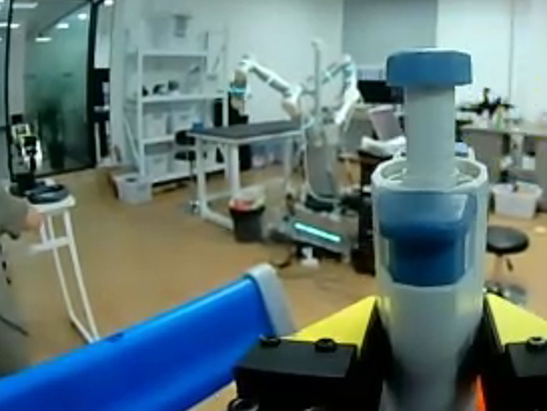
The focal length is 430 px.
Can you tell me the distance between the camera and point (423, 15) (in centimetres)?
517.2

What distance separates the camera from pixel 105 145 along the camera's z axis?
18.981ft

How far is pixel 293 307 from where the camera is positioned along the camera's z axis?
2271 millimetres

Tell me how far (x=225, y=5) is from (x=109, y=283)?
376.0 cm

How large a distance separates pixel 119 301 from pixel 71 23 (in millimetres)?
4381

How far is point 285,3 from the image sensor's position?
17.983 feet

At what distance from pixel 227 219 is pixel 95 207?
156.2 centimetres

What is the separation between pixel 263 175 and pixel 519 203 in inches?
118.56

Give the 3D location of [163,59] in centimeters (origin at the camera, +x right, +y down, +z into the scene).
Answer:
(-134.9, -156.4, 459.1)

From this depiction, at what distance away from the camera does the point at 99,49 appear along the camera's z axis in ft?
17.297

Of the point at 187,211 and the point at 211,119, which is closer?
the point at 187,211

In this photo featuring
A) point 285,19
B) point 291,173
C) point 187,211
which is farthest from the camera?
point 285,19

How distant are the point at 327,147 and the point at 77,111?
415.1 centimetres

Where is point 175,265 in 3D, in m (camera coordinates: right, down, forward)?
(-0.682, 0.408, 2.829)

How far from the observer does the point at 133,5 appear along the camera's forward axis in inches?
167.07

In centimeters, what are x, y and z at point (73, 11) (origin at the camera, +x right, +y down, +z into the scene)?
(-299.0, -237.9, 500.0)

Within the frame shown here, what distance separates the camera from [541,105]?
13.383 ft

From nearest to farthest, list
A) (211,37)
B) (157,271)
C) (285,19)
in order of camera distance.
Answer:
(157,271) → (211,37) → (285,19)

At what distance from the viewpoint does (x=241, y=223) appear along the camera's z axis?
3.143 m

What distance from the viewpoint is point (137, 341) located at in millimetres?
271

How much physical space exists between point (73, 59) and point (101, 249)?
3.400m

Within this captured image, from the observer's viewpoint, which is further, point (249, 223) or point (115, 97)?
point (115, 97)

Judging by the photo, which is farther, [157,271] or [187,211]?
[187,211]
